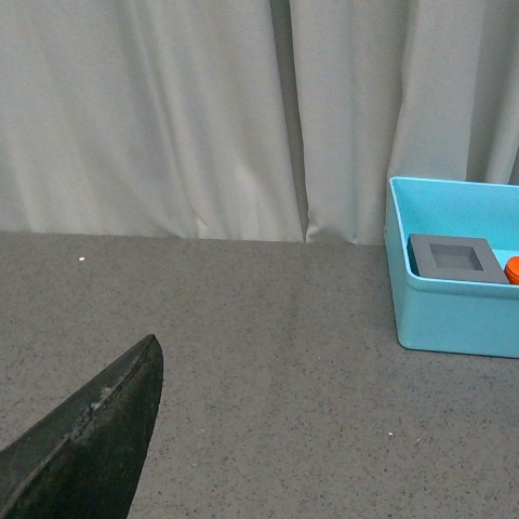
Input: What is the lateral distance, with direction, from the gripper tips to the box near [452, 316], in centimeters?
Output: Right: 14.7 cm
Input: What's the approach-axis offset to the box near [452, 316] from the fingertips, in centimeters?
Output: 27.0 cm
